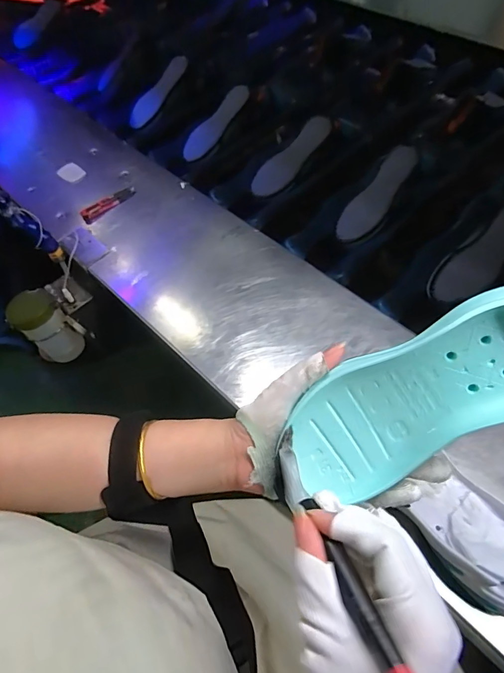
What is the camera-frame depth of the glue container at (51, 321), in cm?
69.5
